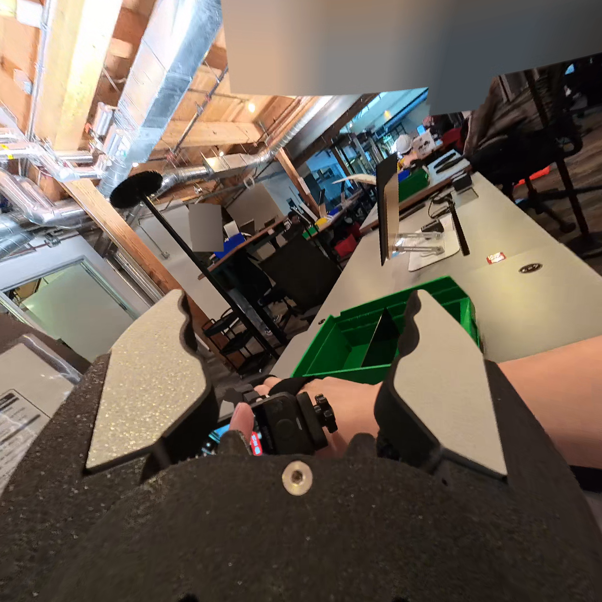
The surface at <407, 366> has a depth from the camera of 0.08 meters.
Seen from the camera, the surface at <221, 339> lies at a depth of 3.17 meters.
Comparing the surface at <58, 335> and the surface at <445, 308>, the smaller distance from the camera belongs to the surface at <445, 308>.
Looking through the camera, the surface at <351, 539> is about 0.04 meters away.
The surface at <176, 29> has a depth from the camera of 1.85 meters.
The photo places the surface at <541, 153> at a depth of 1.45 meters.
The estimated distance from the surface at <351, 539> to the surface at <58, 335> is 5.08 meters.
